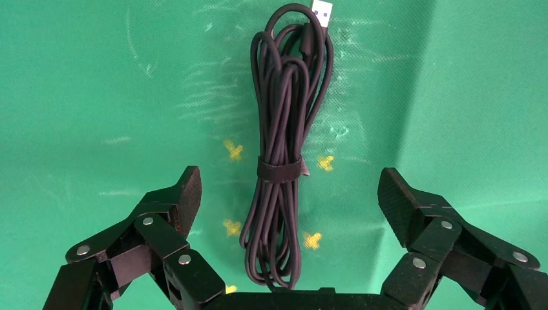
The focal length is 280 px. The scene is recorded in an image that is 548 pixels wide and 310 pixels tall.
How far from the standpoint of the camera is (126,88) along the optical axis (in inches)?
7.47

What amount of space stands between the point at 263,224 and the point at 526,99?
18.0 centimetres

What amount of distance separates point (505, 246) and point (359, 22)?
0.135m

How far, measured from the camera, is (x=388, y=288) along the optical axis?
7.5 cm

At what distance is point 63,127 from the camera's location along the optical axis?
20.2cm

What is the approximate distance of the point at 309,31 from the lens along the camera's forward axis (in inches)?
6.31

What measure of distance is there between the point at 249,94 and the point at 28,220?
0.695 ft

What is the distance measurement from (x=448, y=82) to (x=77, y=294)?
20.4 centimetres

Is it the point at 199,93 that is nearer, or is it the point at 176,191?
the point at 176,191

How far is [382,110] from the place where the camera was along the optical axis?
7.07 inches

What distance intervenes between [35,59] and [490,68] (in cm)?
29.3

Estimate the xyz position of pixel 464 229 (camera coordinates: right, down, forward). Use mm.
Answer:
(71, 27, 105)

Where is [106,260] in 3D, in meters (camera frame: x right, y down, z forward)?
(-0.056, 0.034, 0.093)

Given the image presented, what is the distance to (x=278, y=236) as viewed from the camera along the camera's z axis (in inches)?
7.75

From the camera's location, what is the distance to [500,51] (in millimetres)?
164

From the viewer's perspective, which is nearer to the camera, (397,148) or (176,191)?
(176,191)

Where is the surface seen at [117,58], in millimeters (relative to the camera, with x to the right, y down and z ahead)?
(-104, -66, 184)

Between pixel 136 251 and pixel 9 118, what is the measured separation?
7.39 inches

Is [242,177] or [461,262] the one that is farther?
[242,177]

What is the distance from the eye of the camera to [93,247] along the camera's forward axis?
0.306 ft

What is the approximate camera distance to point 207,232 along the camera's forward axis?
217 millimetres
